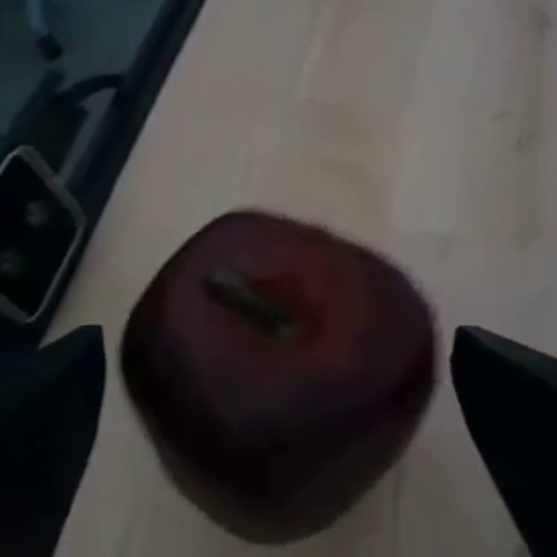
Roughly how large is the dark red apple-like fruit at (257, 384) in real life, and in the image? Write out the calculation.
Real span ~ 5.7 cm
Opposite edges: (170, 472), (382, 260)
Apparent span = sqrt((382 - 170)**2 + (472 - 260)**2) = 300 px
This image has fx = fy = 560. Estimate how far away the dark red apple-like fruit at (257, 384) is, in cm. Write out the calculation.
Depth = focal length * real span / apparent span = 560 * 5.7 / 300 = 10.6 cm
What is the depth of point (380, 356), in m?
0.098
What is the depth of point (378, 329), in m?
0.101
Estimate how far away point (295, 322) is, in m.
0.101
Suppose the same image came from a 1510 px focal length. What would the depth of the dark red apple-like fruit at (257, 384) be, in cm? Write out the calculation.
Depth = focal length * real span / apparent span = 1510 * 5.7 / 300 = 28.7 cm
